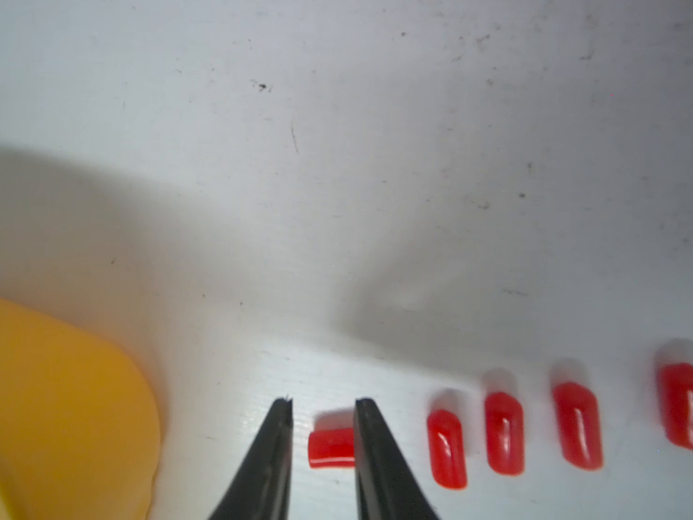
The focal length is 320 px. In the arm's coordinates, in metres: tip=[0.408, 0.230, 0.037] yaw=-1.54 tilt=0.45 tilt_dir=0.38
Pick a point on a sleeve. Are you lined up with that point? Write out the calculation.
Sleeve: at (332, 446)
Going straight down, the gripper lands at: (329, 374)
Error right in the image ≈ 0.001 m
Error up in the image ≈ -0.026 m
Image right, in the arm's axes = (cos(yaw), sin(yaw)) = (cos(-1.54), sin(-1.54)) = (0.031, -1.000)
Image up, in the arm's axes = (-sin(yaw), cos(yaw)) = (1.000, 0.031)
Move = error right * image right + error up * image up = 0.001 * (0.031, -1.000) + (-0.026) * (1.000, 0.031) = (-0.026, -0.002) m
Target = tip + move = (0.408, 0.230) + (-0.026, -0.002) = (0.382, 0.228) m
Length of the move = sqrt((-0.026)^2 + (-0.002)^2) = 0.026 m
Lined up (within 0.02 m)? 0.026 >= 0.02, so no
